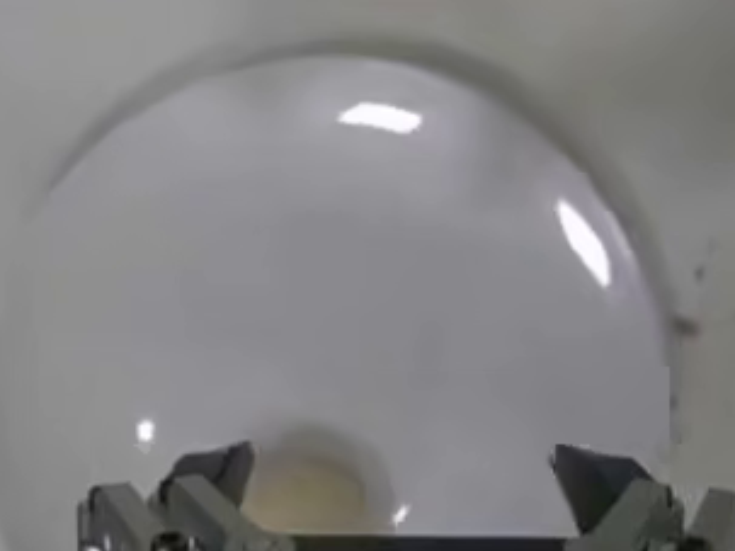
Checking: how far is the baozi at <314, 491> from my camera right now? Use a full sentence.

The camera is separated from the baozi at <314, 491> by 376mm.

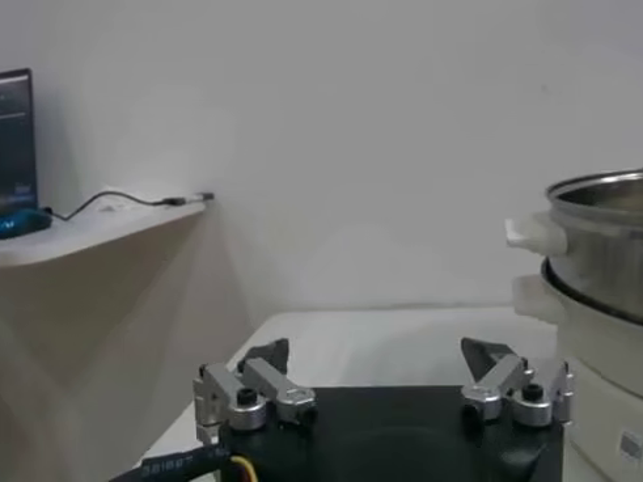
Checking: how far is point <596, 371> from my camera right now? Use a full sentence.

The camera is separated from point <596, 371> by 298mm.

